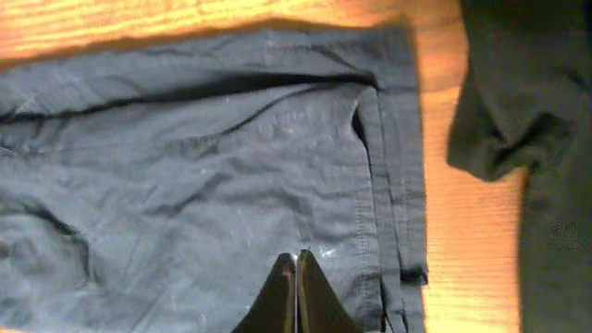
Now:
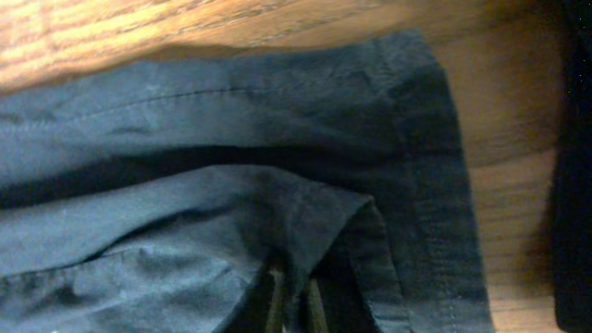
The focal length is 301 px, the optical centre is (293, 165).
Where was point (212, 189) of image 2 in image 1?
[293, 98]
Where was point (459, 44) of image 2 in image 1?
[423, 33]
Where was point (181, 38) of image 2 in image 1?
[281, 15]
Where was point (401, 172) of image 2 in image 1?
[389, 94]
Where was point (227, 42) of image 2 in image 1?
[306, 20]
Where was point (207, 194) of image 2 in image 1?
[291, 101]
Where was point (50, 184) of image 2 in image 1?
[196, 93]
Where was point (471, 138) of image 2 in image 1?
[423, 79]
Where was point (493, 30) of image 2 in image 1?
[440, 27]
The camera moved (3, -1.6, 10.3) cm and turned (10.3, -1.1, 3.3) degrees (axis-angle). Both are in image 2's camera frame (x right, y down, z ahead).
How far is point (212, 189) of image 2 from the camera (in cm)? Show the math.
Same point in image 1: (293, 98)
Lens distortion: small
With the camera's turn undone = (293, 98) rotated by (-10.3, 1.1, -3.3) degrees = (296, 153)
Shift in x = 296 - 212 = 84 px
Pixels from centre = 296 - 293 = 3 px
Depth = (focal length * move right - pixels from centre * move ahead) / shift = (301 * 3 - 3 * 10.3) / 84 = (903 - 30.9) / 84 = 872.1 / 84 = 10.4 cm
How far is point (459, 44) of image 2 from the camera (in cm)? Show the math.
Same point in image 1: (423, 33)
Lens distortion: small
With the camera's turn undone = (423, 33) rotated by (-10.3, 1.1, -3.3) degrees = (416, 86)
Shift in x = 416 - 459 = -43 px
Pixels from centre = 416 - 293 = 123 px
Depth = (focal length * move right - pixels from centre * move ahead) / shift = (301 * 3 - 123 * 10.3) / (-43) = (903 - 1266.9) / (-43) = -363.9 / (-43) = 8.5 cm
